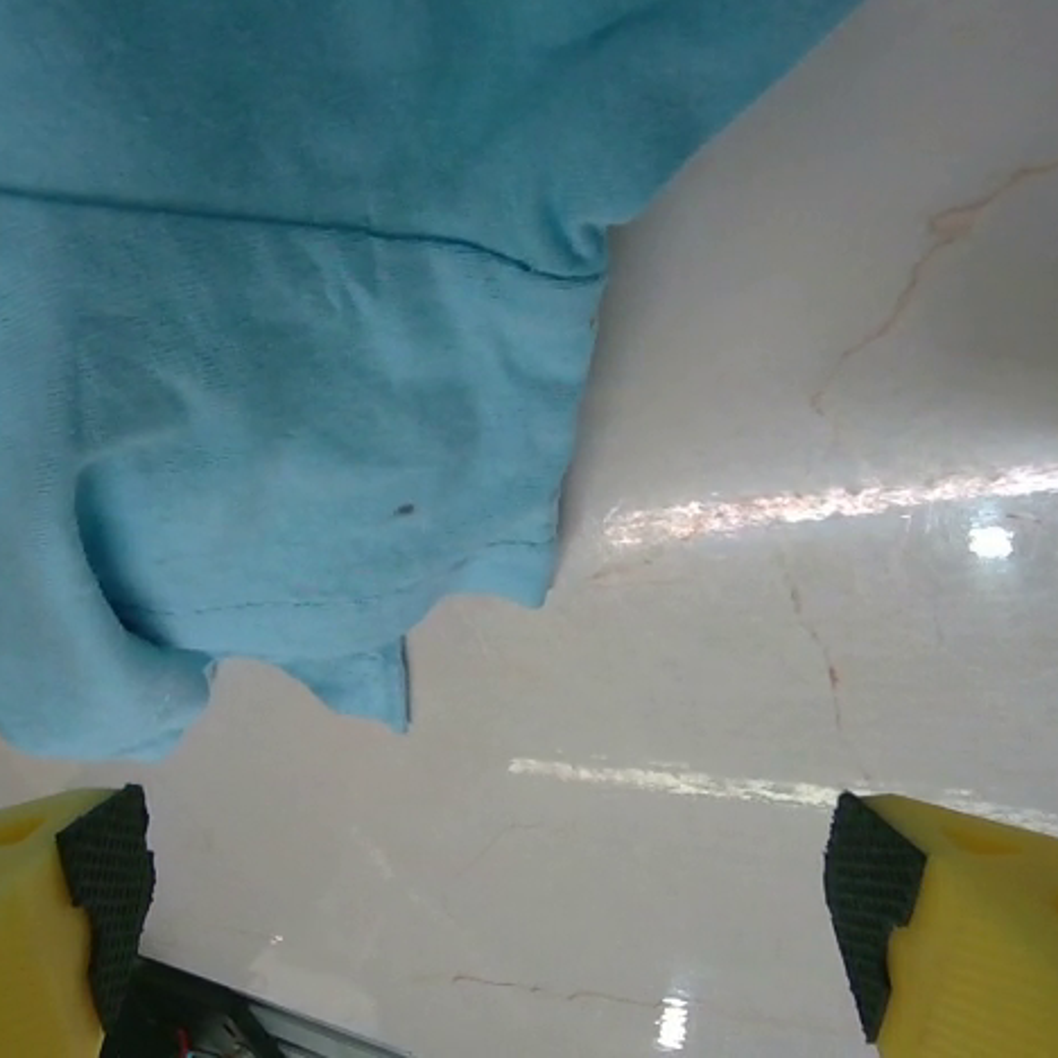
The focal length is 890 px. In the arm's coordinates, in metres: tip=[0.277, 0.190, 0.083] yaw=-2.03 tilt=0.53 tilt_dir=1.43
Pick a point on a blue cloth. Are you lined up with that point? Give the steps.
Blue cloth: pixel (177, 290)
Where the gripper would land: (699, 503)
Gap right in the image ≈ -0.058 m
Gap up in the image ≈ 0.041 m
Image right, in the arm's axes = (cos(yaw), sin(yaw)) = (cos(-2.03), sin(-2.03)) = (-0.443, -0.896)
Image up, in the arm's axes = (-sin(yaw), cos(yaw)) = (0.896, -0.443)
Move = gap right · image right + gap up · image up = -0.058 · (-0.443, -0.896) + 0.041 · (0.896, -0.443) = (0.062, 0.034) m
Target = tip + move = (0.277, 0.190) + (0.062, 0.034) = (0.339, 0.224) m
Length of the move = √(0.062² + 0.034²) = 0.071 m
Lined up (within 0.02 m)? 0.071 ≥ 0.02, so no
